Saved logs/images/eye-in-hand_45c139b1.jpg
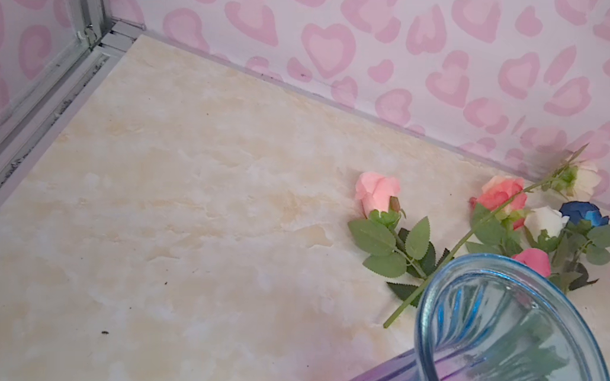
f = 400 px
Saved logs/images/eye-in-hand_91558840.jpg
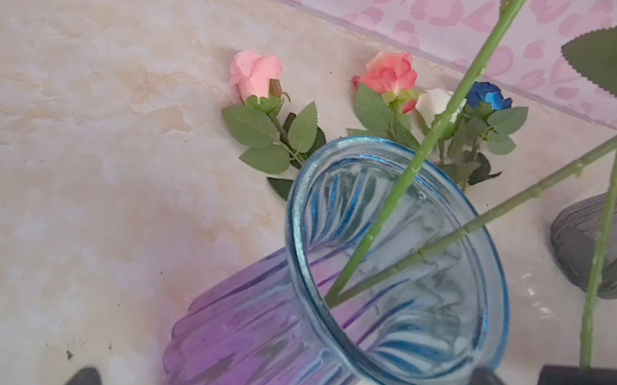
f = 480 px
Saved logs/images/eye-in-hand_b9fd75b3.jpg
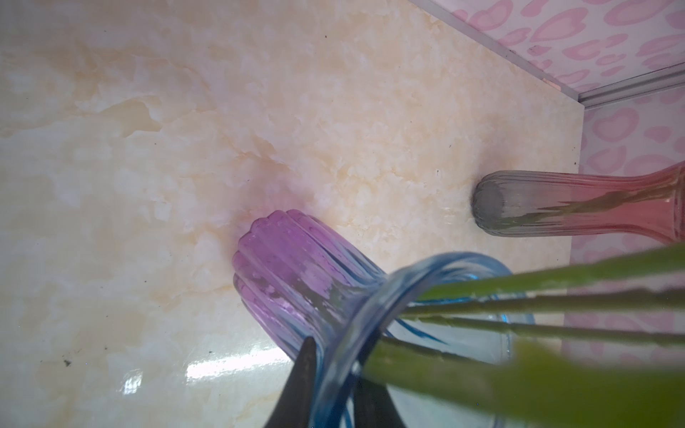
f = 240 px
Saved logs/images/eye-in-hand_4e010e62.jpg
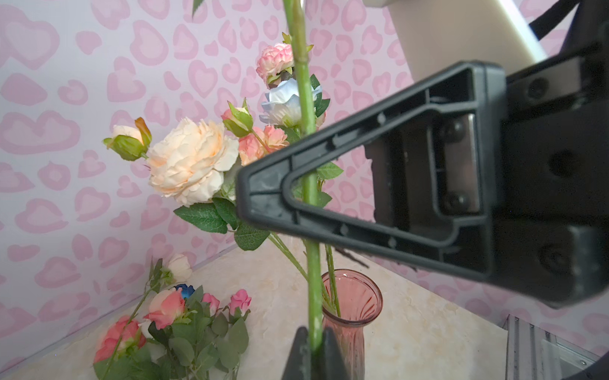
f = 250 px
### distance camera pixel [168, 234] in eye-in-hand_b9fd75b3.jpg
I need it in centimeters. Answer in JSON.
{"answer_cm": 22.7}

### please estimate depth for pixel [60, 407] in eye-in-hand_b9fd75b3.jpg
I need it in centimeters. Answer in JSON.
{"answer_cm": 20.0}

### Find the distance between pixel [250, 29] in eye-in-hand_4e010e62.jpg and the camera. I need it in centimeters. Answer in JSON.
{"answer_cm": 67.7}

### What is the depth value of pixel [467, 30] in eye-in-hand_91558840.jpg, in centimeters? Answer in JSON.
{"answer_cm": 68.4}

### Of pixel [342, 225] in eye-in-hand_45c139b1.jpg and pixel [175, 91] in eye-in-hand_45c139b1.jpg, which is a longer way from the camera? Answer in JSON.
{"answer": "pixel [175, 91] in eye-in-hand_45c139b1.jpg"}

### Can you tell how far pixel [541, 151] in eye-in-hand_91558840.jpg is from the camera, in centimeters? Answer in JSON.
{"answer_cm": 69.3}

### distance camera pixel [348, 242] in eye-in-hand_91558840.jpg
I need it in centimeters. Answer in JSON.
{"answer_cm": 23.7}

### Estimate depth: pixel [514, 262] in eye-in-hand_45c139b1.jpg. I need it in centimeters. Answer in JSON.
{"answer_cm": 18.2}

